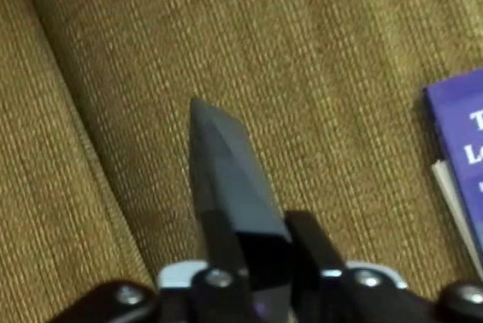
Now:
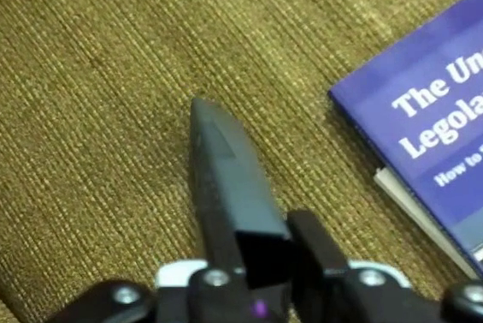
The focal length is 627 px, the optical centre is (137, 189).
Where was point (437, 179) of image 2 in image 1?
[480, 185]
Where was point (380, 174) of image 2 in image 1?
[438, 165]
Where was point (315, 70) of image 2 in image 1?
[418, 63]
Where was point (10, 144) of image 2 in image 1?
[143, 40]
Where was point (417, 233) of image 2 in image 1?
[448, 217]
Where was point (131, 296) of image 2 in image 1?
on the gripper
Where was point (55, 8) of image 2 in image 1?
out of view
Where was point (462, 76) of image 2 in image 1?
out of view
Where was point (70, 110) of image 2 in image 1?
[204, 28]
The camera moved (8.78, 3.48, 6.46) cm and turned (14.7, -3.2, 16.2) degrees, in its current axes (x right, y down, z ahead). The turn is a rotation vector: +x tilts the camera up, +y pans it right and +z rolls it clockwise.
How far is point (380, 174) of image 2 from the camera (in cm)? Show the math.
Match in image 1: (438, 165)
Lens distortion: small
Without the rotation = (438, 165) rotated by (-14.7, 3.2, -16.2) degrees = (487, 235)
Disparity in x = 487 - 380 = 107 px
Pixels from centre = 487 - 137 = 350 px
Depth = (focal length * move right - pixels from centre * move ahead) / disparity = (627 * 8.78 - 350 * 6.46) / 107 = (5505.06 - 2261) / 107 = 3244.06 / 107 = 30.3 cm
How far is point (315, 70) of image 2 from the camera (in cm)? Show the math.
Match in image 1: (418, 63)
Lens distortion: small
Without the rotation = (418, 63) rotated by (-14.7, 3.2, -16.2) degrees = (426, 145)
Disparity in x = 426 - 315 = 111 px
Pixels from centre = 426 - 137 = 289 px
Depth = (focal length * move right - pixels from centre * move ahead) / disparity = (627 * 8.78 - 289 * 6.46) / 111 = (5505.06 - 1866.94) / 111 = 3638.12 / 111 = 32.8 cm
